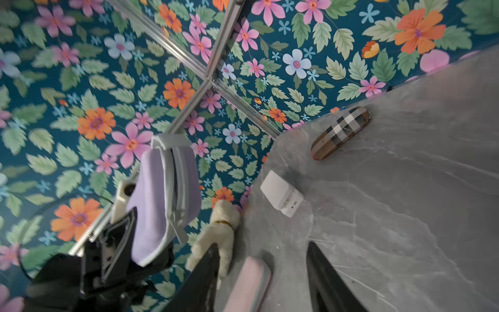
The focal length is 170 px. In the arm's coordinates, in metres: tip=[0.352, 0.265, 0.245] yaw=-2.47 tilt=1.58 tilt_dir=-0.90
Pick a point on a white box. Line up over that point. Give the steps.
White box: pixel (280, 193)
Spot straight below the gripper: below the image
Offset right in the image ≈ -0.109 m
Offset up in the image ≈ 0.292 m
Image right, in the arm's axes = (cos(yaw), sin(yaw)) = (cos(-2.47), sin(-2.47)) = (-0.783, -0.622)
Image up, in the arm's axes = (-sin(yaw), cos(yaw)) = (0.622, -0.783)
Move = offset right · image right + offset up · image up = -0.109 · (-0.783, -0.622) + 0.292 · (0.622, -0.783) = (0.267, -0.161) m
Target = tip + move = (0.352, 0.265) + (0.267, -0.161) = (0.619, 0.104) m
Distance to move = √(0.267² + (-0.161)²) = 0.312 m
Lined up before moving (within 0.02 m)? 0.312 ≥ 0.02, so no
